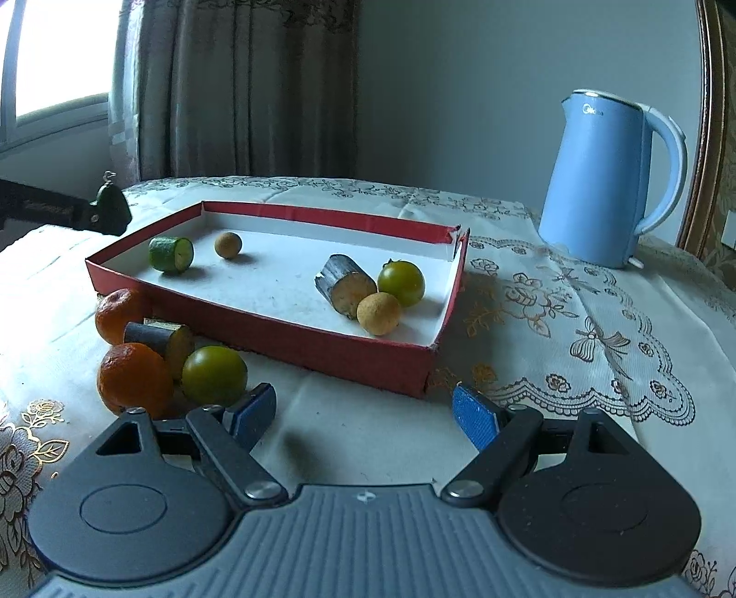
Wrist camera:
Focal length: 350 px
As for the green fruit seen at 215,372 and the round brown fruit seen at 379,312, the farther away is the round brown fruit.
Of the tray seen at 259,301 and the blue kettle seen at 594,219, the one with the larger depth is the blue kettle.
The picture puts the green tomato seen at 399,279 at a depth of 24.5 cm.
